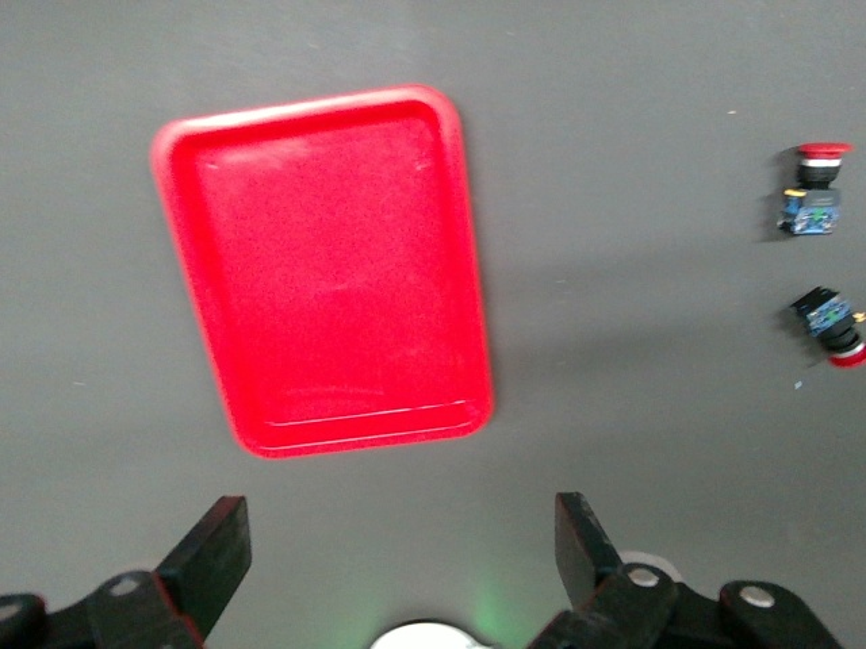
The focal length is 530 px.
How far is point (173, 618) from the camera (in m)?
0.088
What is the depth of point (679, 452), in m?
0.569
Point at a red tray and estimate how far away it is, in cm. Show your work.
Location: (320, 219)
Endpoints: (299, 103), (353, 448)
Span in the image = √((353 - 299)² + (448 - 103)²) = 349 px
Physical span ≈ 33.8 cm
Distance = focal length · physical span / span in the image = 530 · 33.8 / 349 = 51.3 cm
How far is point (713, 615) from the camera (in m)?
0.099
